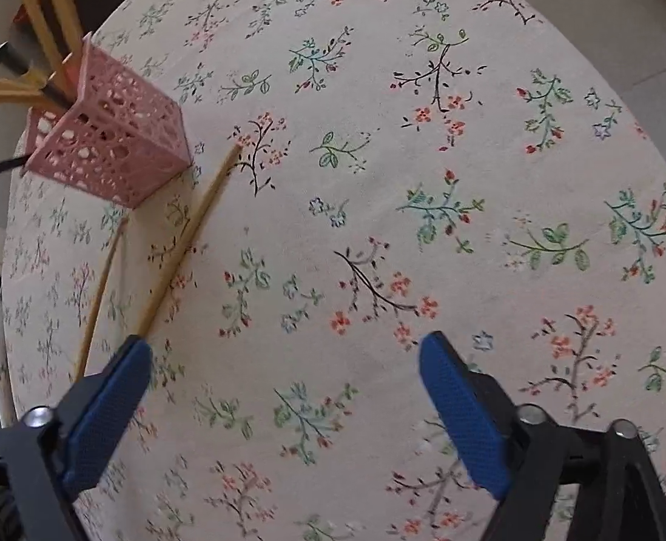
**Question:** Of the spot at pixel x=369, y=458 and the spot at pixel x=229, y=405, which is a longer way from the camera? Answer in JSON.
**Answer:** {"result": "spot at pixel x=229, y=405"}

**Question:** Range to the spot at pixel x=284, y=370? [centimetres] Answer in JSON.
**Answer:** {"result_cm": 20.1}

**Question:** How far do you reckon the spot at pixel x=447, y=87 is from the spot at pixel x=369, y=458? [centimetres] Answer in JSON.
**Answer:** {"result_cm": 20.5}

